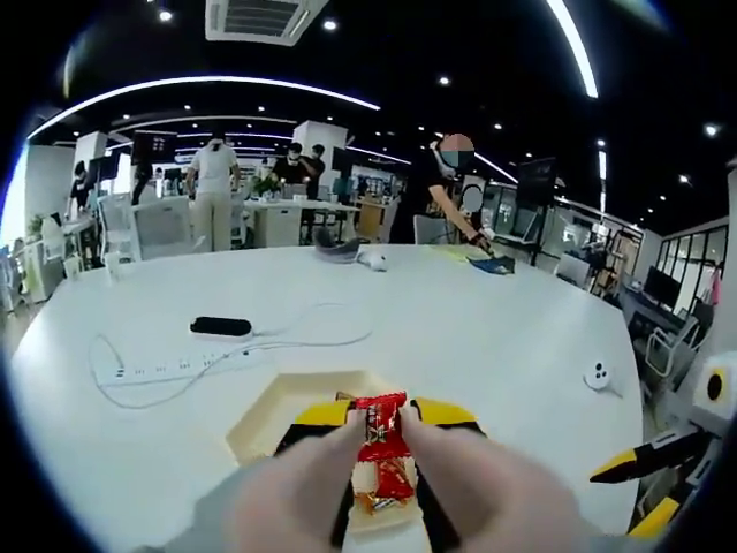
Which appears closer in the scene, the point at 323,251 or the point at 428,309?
the point at 428,309

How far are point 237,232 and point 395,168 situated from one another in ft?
15.049

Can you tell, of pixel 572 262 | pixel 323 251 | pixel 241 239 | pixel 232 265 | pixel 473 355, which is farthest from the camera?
pixel 572 262

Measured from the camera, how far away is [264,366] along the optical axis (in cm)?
30.9

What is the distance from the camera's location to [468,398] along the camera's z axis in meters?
0.310

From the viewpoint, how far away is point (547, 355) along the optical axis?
0.430 m

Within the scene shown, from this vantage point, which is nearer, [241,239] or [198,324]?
[198,324]

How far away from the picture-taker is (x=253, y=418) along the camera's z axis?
0.663ft

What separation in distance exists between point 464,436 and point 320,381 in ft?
0.800

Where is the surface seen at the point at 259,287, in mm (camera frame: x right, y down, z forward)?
(-281, 7, 536)

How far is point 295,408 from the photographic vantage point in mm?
247

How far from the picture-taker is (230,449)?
6.01 inches

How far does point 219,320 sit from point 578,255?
5.752m

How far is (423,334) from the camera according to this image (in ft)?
1.523

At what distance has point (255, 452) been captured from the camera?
0.176 metres

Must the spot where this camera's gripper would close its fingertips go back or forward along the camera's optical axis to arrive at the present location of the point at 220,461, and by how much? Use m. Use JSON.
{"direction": "forward", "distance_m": 0.033}

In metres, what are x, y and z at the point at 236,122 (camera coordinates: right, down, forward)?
(-3.361, -3.862, 4.145)

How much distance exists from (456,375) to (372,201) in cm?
478.2

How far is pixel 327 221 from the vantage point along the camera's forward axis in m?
4.173

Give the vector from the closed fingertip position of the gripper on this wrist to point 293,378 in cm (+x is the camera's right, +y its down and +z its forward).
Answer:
(-9.9, 6.2, 14.1)

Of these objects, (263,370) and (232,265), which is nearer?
(263,370)

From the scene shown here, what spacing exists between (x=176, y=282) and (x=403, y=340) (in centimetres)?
57.4

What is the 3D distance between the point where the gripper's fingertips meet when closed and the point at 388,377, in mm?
230

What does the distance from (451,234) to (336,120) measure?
16.257 feet

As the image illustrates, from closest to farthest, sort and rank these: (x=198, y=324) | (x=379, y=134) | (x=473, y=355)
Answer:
(x=198, y=324)
(x=473, y=355)
(x=379, y=134)

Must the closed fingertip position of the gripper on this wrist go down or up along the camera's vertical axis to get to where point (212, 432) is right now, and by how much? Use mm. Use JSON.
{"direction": "down", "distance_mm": 113}

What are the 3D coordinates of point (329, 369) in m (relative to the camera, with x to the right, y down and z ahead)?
(-0.069, 0.123, 0.334)
